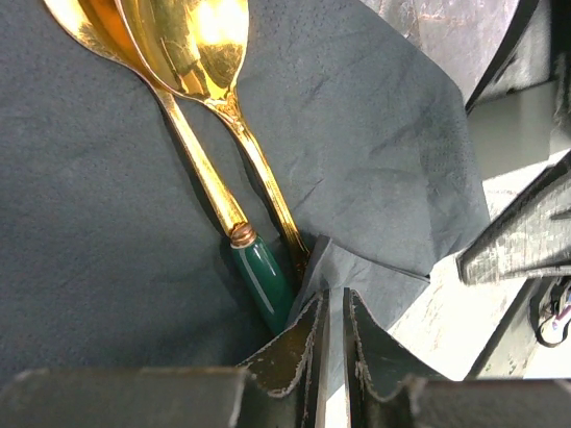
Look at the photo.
Q: Would the gripper still be short of the gold spoon at (191, 40) after advancing 0.88 centimeters in the direction it points?
(A) No (B) Yes
A: B
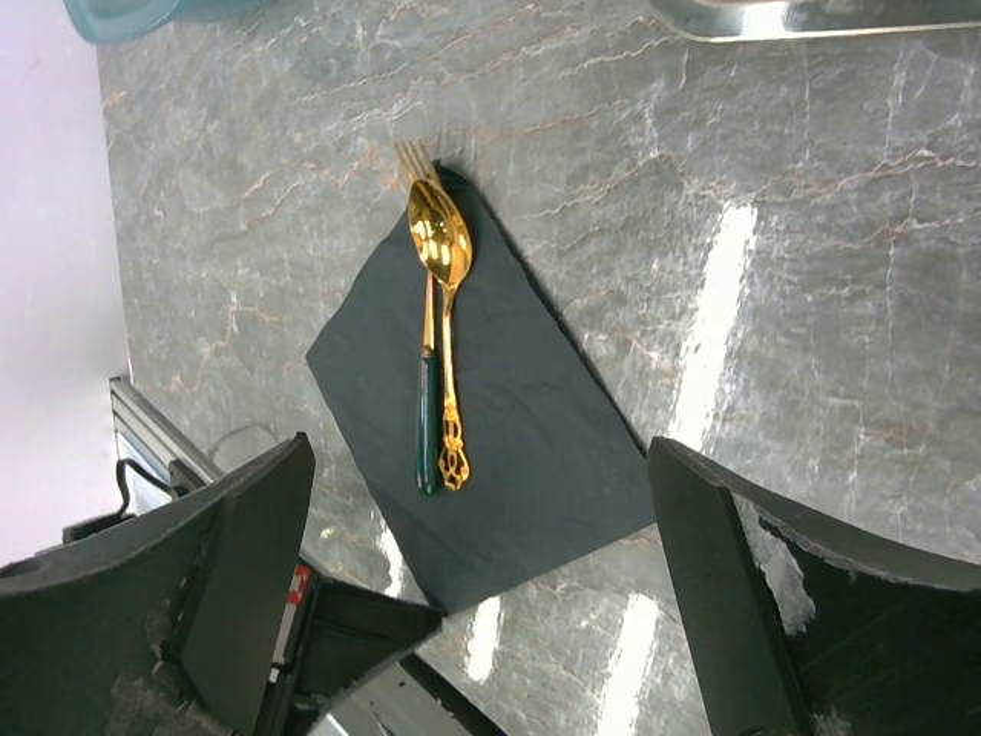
Q: Would the gripper still be short of the black paper napkin at (557, 489) after advancing 3.2 centimeters in the direction it points?
(A) Yes (B) No
A: A
